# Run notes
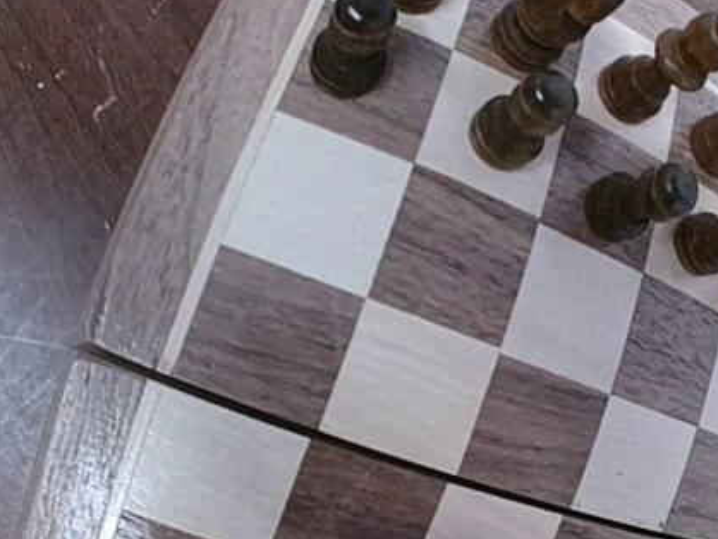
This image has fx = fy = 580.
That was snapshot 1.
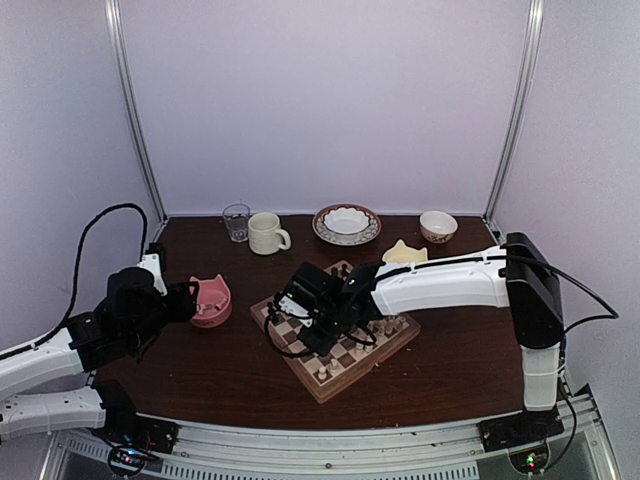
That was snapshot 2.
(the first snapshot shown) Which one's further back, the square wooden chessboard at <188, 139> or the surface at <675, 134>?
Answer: the surface at <675, 134>
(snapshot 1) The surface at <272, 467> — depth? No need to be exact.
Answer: 11 cm
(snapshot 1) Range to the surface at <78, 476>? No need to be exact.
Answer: 10 cm
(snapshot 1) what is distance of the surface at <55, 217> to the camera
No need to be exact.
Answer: 13 cm
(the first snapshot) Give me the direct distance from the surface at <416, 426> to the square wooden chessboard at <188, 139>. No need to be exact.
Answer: 7 cm
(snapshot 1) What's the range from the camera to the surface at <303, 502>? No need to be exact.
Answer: 11 cm
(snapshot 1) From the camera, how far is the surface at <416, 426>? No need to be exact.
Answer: 12 cm
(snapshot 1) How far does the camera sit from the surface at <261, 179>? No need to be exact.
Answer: 11 cm
